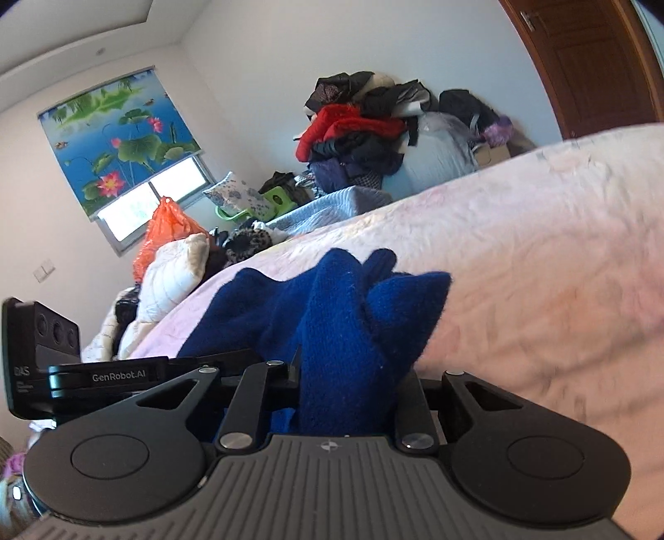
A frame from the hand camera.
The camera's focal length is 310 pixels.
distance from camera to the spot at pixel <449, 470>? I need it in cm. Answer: I'd estimate 4.7 centimeters.
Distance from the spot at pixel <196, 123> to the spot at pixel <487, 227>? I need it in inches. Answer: approx 118.8 inches
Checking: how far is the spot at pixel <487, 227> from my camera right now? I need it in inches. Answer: Depth: 12.7 inches.
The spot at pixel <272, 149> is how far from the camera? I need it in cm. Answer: Estimated at 276.3 centimeters.
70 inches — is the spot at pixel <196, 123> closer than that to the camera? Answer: No
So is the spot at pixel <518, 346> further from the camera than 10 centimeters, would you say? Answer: Yes
